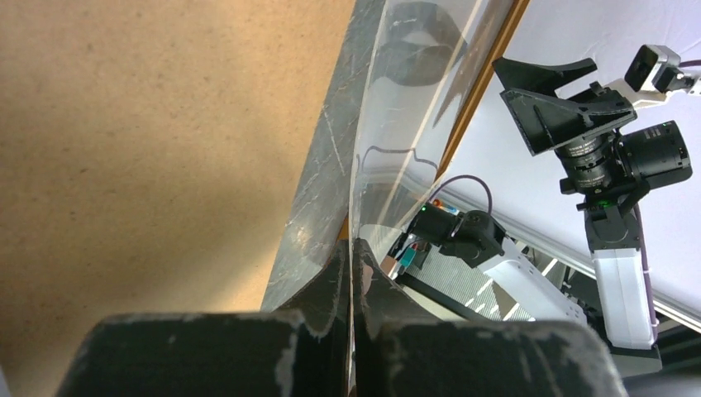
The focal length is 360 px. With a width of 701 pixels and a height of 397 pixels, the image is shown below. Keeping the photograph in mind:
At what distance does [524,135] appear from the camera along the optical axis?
1.302 feet

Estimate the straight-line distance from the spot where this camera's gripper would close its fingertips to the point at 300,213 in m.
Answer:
0.03

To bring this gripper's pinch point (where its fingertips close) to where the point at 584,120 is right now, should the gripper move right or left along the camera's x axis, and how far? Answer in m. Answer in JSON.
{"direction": "right", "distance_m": 0.240}

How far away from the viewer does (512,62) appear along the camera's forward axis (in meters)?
0.44

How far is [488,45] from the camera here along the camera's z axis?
20.49 inches

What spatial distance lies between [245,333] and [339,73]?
0.12 meters

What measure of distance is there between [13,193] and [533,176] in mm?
888

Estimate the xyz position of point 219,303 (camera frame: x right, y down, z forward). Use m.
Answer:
(-0.047, 0.035, 0.122)

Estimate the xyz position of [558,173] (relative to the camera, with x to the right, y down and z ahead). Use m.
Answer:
(0.444, -0.058, 0.780)

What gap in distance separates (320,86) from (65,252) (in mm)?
78

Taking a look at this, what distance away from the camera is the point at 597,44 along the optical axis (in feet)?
1.89

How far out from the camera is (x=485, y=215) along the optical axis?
1.946 feet

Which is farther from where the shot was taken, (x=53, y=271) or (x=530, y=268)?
(x=530, y=268)

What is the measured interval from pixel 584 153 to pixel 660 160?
0.08 meters

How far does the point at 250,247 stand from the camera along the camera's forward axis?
0.12 meters

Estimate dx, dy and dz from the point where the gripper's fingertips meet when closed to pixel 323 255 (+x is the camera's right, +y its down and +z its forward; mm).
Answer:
(-20, 19, 90)

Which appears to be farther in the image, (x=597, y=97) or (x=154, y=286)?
(x=597, y=97)

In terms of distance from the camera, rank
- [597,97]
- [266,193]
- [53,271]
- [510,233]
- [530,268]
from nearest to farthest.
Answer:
[53,271] < [266,193] < [597,97] < [530,268] < [510,233]

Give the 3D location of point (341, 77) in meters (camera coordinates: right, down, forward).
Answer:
(-0.006, -0.046, 0.135)

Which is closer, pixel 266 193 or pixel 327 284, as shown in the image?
pixel 327 284

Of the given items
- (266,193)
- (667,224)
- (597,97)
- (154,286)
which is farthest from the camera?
(667,224)

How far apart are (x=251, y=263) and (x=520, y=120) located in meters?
0.36

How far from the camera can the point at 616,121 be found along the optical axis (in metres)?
0.36

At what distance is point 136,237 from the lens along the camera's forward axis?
7.4cm

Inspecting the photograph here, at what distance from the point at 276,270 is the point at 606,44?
66.0cm

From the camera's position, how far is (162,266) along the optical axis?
8.6cm

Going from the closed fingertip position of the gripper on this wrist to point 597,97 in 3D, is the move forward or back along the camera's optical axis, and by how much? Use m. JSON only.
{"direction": "forward", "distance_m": 0.260}
